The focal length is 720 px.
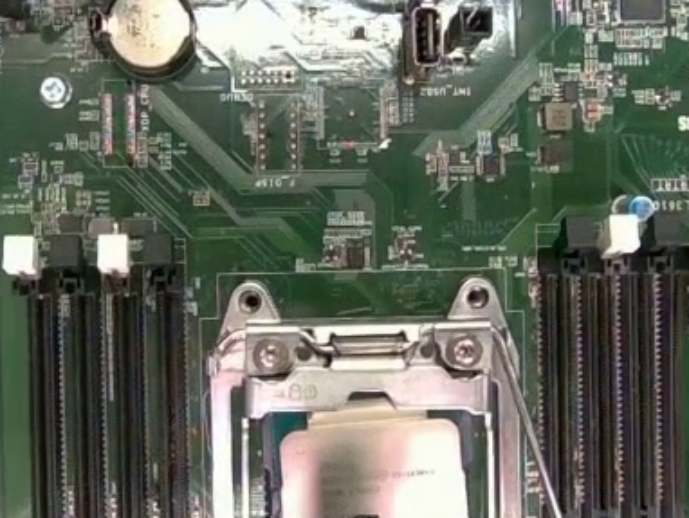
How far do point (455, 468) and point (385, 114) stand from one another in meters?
0.09

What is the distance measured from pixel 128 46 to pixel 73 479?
10.4 centimetres

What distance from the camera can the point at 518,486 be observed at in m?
0.18

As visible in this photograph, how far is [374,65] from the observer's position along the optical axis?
0.18 m

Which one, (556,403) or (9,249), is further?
(556,403)

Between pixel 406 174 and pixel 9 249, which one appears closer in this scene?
pixel 9 249

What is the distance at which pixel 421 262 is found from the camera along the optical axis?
7.01 inches

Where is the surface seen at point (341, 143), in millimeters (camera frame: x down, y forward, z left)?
(-28, 177, 1)

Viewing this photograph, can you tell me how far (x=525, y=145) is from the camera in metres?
0.18

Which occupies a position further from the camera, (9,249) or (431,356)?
(431,356)

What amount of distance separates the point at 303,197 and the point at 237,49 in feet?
0.13

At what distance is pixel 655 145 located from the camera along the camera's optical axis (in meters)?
0.18

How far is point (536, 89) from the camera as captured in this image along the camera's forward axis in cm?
18.1

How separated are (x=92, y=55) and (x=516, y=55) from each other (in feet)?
0.34

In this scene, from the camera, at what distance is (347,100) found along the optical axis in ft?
0.58

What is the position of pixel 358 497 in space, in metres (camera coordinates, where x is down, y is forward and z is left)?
(0.056, 0.168, -0.003)

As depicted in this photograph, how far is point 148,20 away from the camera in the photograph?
167 millimetres

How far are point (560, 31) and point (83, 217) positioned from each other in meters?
0.13

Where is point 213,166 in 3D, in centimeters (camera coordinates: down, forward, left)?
(-2.2, 17.4, 3.2)

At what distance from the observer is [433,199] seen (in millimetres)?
179

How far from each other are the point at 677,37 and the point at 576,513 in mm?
122
